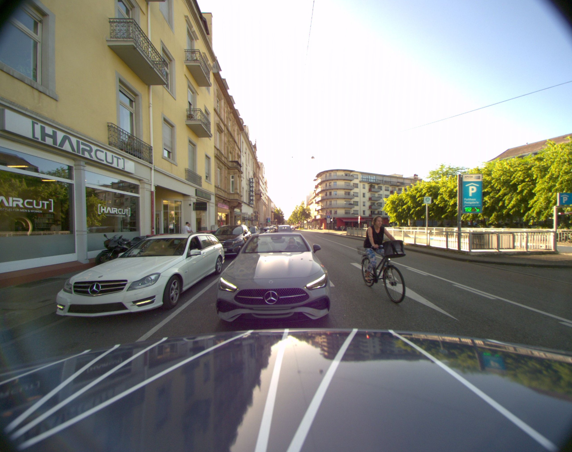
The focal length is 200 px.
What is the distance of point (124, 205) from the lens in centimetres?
1124

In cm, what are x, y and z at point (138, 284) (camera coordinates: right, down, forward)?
(-252, 101, 346)

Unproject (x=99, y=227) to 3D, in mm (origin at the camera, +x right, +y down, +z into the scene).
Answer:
(-10244, 98, 11158)

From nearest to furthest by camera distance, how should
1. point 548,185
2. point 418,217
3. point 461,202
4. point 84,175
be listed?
point 84,175
point 461,202
point 548,185
point 418,217

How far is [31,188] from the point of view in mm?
9573

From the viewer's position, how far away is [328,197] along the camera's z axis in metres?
60.9

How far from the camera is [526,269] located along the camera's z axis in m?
7.28

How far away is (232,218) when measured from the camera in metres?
25.7

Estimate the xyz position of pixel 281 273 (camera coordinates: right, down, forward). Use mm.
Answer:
(-78, 777, 3320)

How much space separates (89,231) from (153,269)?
32660mm

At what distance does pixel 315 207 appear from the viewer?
75174mm

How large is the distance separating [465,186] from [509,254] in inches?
144

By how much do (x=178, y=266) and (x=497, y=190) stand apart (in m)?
27.2

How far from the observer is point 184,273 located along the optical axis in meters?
4.49

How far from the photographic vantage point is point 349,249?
13267 mm

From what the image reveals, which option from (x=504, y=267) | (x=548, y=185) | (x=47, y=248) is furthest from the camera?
(x=548, y=185)

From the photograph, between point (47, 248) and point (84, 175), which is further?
point (84, 175)

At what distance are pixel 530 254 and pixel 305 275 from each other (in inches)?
498

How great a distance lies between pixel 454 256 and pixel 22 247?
1583 cm

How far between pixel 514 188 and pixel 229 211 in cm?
2711

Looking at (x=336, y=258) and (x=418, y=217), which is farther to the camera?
(x=418, y=217)

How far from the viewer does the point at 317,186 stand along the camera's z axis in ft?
237

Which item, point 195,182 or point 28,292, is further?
point 195,182
